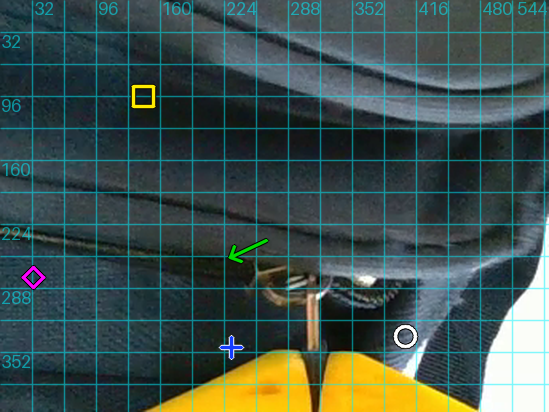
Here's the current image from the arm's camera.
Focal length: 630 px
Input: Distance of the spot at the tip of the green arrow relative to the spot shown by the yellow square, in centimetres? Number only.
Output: 2.6
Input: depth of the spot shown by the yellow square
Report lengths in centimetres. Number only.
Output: 8.3
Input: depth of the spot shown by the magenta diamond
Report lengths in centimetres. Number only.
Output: 8.9
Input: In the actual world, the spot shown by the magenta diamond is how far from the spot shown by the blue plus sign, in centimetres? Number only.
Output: 3.0
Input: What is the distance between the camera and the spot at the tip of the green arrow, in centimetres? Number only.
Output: 9.0
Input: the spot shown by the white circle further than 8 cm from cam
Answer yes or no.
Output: Yes.
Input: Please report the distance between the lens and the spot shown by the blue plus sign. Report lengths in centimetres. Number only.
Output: 9.5
